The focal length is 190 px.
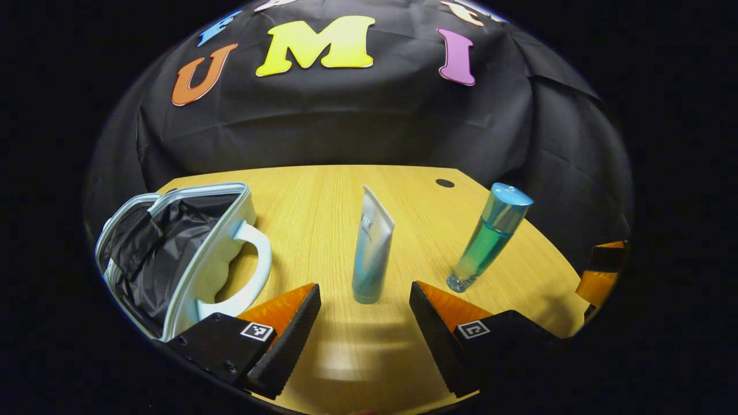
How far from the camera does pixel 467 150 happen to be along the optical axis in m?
0.552

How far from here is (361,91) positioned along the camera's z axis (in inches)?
16.07

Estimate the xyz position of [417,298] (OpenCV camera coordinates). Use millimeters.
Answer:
(38, 77, 121)

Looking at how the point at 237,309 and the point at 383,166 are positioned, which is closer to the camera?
the point at 237,309

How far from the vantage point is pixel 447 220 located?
0.302 m

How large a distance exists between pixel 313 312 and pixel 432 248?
184 mm

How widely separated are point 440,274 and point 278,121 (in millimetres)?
564

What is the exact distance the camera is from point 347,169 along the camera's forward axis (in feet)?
1.629

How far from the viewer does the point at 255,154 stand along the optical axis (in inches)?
18.44

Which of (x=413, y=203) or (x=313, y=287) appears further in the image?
(x=413, y=203)

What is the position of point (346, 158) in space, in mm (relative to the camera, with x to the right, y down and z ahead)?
(-64, -178, 533)

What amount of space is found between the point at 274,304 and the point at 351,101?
53.0 centimetres

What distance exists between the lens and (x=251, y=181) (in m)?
0.405

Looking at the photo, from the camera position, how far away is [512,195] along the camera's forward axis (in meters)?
0.103

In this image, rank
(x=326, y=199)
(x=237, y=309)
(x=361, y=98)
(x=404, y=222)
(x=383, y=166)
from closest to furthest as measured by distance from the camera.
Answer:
(x=237, y=309)
(x=404, y=222)
(x=326, y=199)
(x=361, y=98)
(x=383, y=166)

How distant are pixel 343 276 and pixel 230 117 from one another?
0.606 m

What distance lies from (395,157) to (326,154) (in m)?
0.213

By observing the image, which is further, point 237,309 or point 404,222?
point 404,222

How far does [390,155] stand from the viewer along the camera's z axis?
1.785 feet

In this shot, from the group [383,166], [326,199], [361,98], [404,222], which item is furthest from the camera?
[383,166]

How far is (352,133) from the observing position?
0.486 meters

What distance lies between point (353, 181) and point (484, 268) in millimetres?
351

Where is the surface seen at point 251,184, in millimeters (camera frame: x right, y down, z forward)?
(-295, -72, 390)
